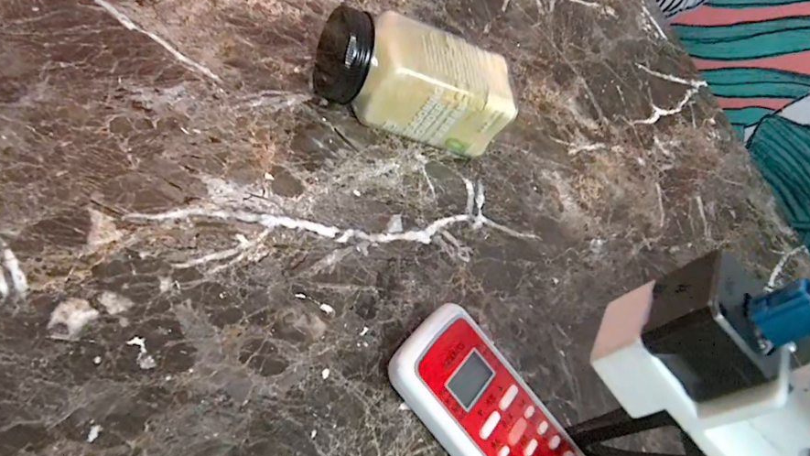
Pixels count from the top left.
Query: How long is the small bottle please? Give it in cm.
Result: 10.9 cm
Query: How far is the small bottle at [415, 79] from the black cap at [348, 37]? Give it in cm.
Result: 3.7 cm
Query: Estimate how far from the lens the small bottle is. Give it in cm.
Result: 30.7 cm
